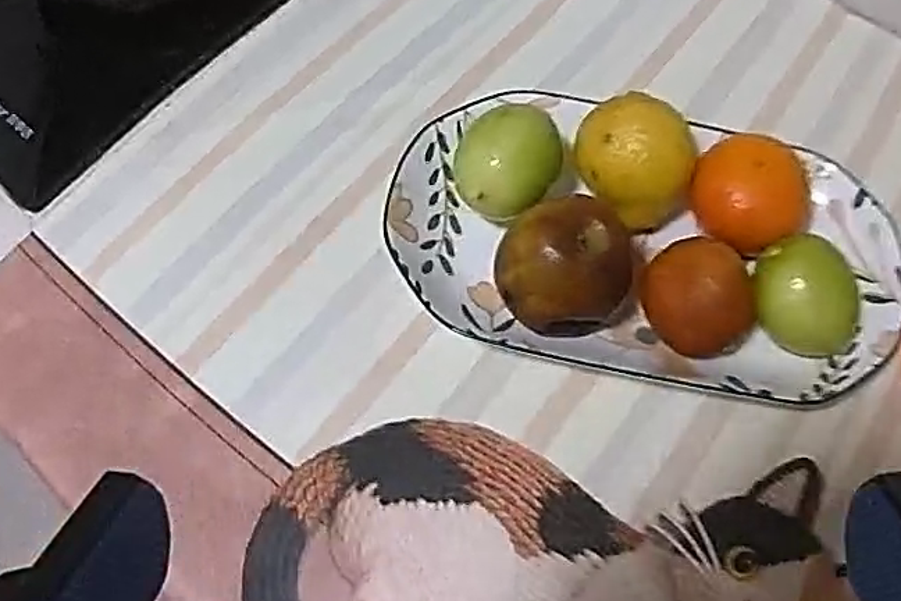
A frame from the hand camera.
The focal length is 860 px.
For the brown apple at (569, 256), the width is 6.4cm.
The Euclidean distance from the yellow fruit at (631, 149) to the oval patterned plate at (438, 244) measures 11.0cm.
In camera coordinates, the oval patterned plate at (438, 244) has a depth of 44.1cm.
